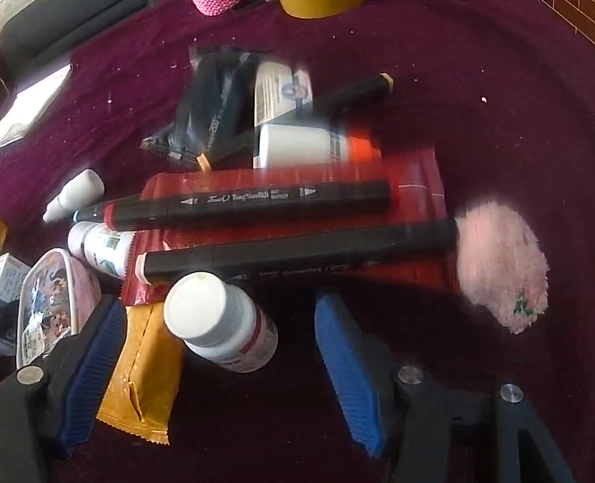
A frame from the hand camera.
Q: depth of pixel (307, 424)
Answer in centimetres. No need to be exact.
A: 15
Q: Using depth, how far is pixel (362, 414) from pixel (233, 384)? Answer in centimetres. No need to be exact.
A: 11
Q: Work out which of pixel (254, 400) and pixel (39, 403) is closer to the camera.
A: pixel (39, 403)
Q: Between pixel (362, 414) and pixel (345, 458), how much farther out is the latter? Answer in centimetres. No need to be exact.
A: 6
